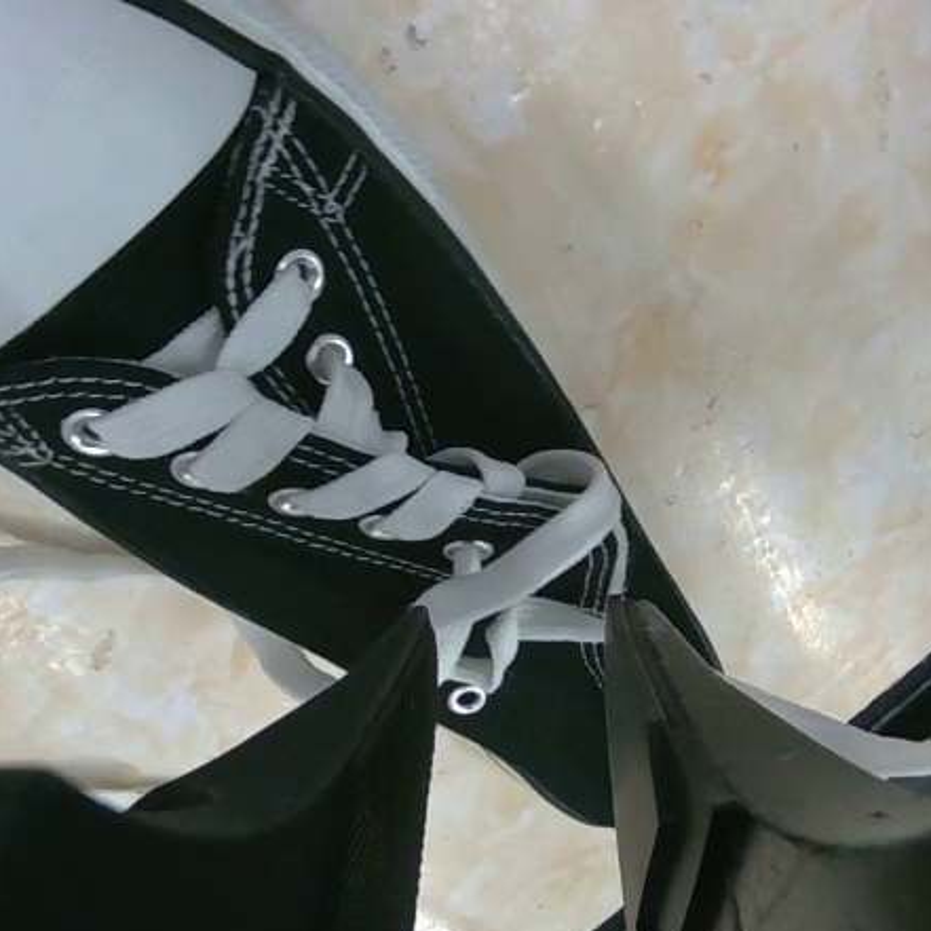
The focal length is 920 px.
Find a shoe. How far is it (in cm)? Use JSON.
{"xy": [85, 199], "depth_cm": 12.9}
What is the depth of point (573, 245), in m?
0.205
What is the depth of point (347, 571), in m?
0.177
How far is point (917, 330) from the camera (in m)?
0.259
